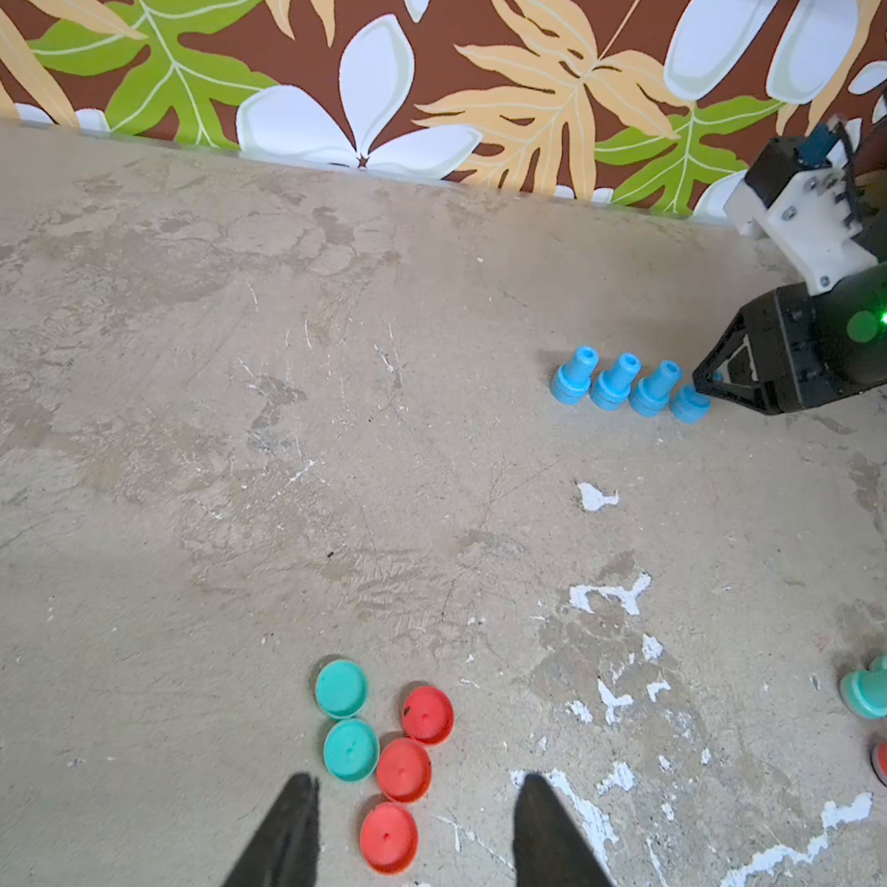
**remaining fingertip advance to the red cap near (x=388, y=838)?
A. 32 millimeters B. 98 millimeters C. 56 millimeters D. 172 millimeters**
B

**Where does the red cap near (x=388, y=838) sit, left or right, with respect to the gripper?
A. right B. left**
B

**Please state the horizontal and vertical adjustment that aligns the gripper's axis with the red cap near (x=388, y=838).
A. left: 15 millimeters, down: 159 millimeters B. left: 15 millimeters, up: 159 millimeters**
A

